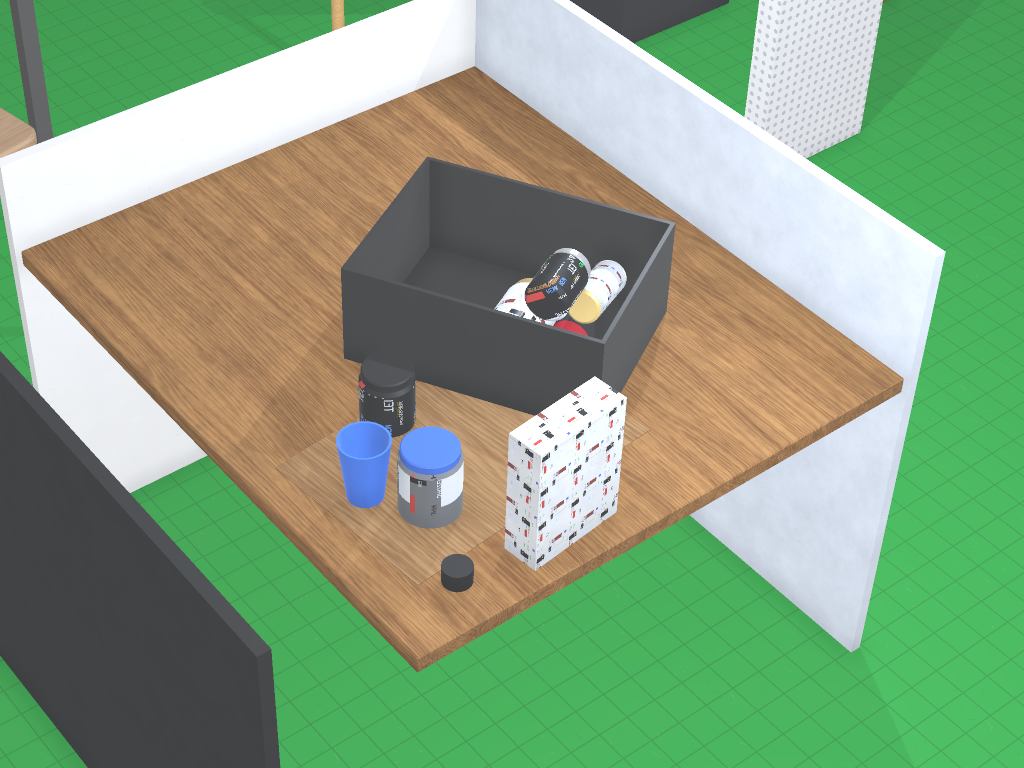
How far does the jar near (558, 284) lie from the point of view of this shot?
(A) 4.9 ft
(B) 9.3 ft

(B) 9.3 ft

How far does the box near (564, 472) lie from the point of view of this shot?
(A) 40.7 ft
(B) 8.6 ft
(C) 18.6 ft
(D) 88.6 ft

(B) 8.6 ft

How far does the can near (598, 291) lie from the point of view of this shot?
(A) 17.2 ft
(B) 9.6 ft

(B) 9.6 ft

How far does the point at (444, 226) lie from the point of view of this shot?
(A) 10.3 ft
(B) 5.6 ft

(A) 10.3 ft

